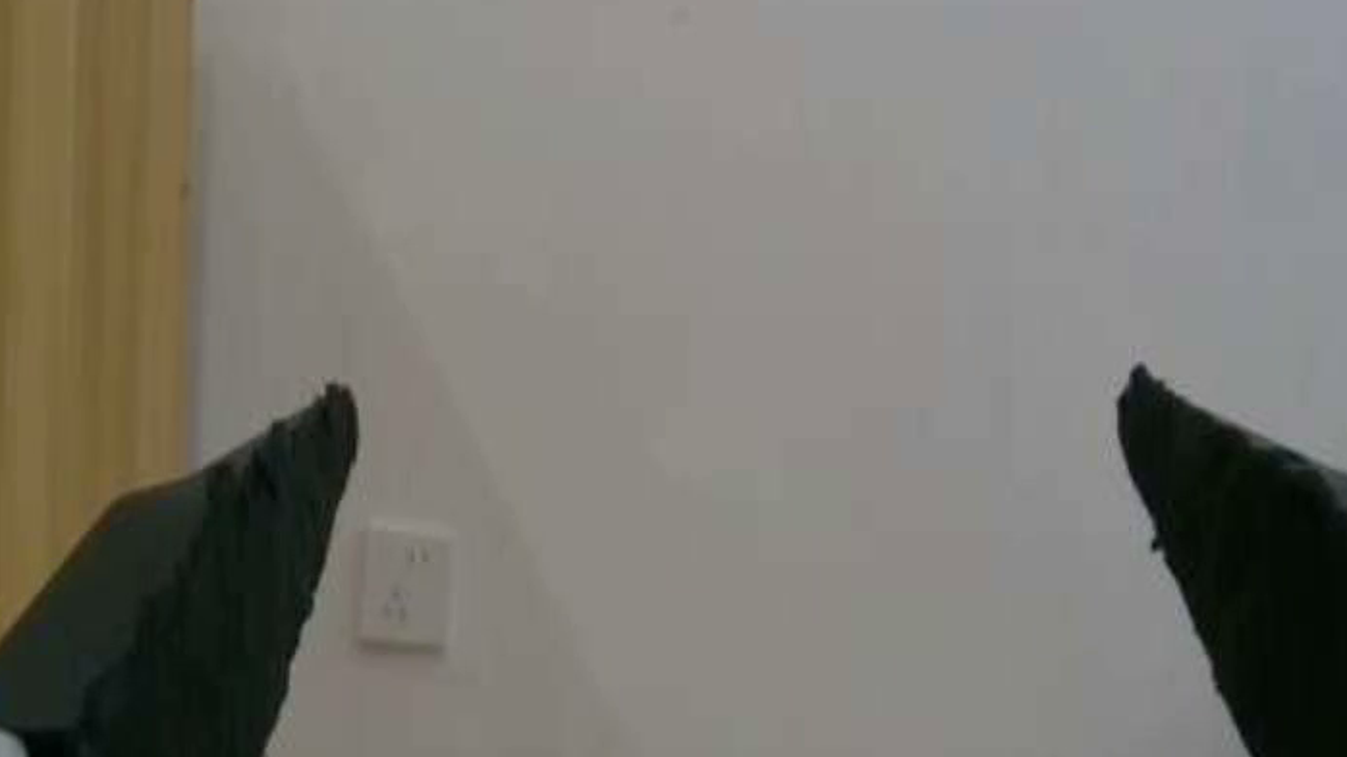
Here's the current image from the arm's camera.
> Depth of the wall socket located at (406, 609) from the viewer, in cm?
90.4 centimetres, roughly.
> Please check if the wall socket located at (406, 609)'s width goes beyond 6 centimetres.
yes
